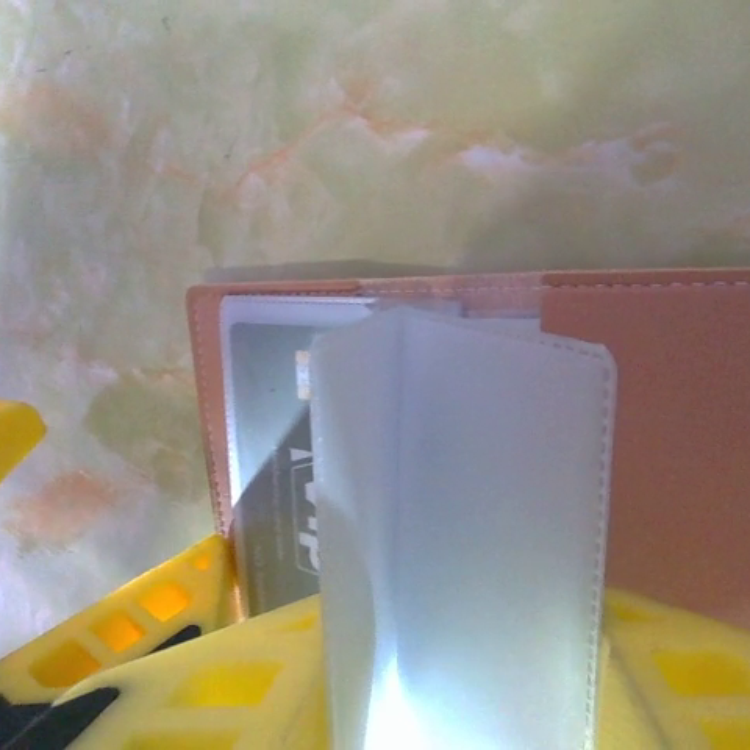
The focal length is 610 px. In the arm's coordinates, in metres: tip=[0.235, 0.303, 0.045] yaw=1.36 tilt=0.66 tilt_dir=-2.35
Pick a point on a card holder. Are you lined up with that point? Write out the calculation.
Card holder: pixel (464, 430)
Going straight down, the gripper lands at: (464, 614)
Offset right in the picture ≈ 0.005 m
Offset up in the picture ≈ 0.030 m
Picture right, in the arm's axes = (cos(yaw), sin(yaw)) = (cos(1.36), sin(1.36)) = (0.209, 0.978)
Picture up, in the arm's axes = (-sin(yaw), cos(yaw)) = (-0.978, 0.209)
Move = offset right · picture right + offset up · picture up = 0.005 · (0.209, 0.978) + 0.030 · (-0.978, 0.209) = (-0.028, 0.011) m
Target = tip + move = (0.235, 0.303) + (-0.028, 0.011) = (0.207, 0.314) m
Length of the move = √((-0.028)² + 0.011²) = 0.030 m
Lined up (within 0.02 m)? 0.030 ≥ 0.02, so no
